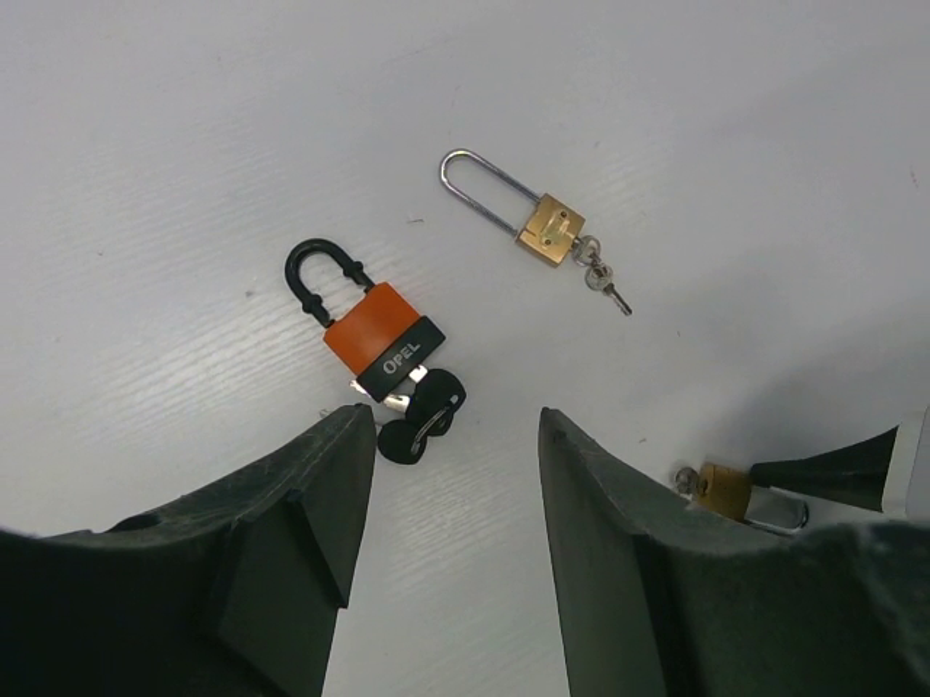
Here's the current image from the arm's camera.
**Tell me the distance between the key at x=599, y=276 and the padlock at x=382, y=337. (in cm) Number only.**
12.1

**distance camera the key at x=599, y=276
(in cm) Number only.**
30.5

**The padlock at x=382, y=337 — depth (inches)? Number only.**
10.5

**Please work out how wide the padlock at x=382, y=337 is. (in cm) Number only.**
3.8

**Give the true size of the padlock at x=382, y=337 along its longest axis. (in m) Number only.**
0.083

